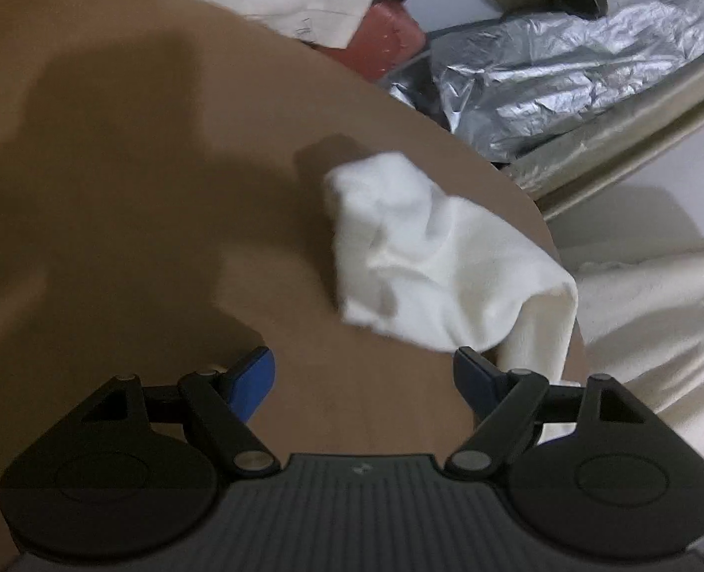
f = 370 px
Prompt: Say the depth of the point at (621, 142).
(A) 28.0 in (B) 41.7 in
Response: A

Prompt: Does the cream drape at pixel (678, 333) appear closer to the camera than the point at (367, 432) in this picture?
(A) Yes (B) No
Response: B

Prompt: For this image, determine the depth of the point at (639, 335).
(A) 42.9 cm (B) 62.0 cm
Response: B

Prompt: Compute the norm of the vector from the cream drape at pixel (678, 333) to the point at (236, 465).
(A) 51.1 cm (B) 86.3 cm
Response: B

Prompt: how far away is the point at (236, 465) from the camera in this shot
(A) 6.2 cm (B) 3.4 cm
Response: A

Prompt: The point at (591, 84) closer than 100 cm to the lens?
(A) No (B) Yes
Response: B

